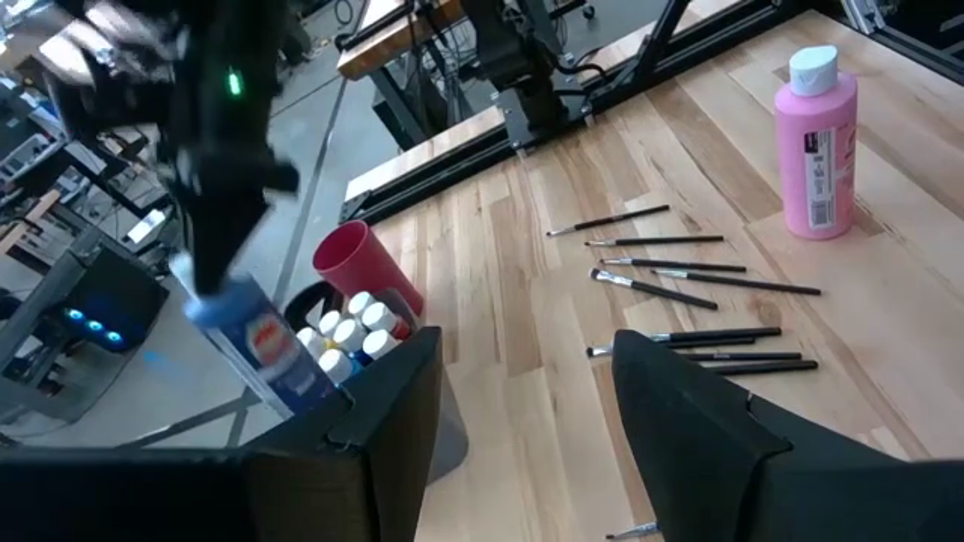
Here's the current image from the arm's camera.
distance from fingertips to the pink paint bottle @ [818, 95]:
13.6in
forward gap from the jaw tips along the approach axis to the blue bottle @ [235, 316]:
7.7in
sideways alignment to the blue bottle @ [235, 316]:
6.9in left
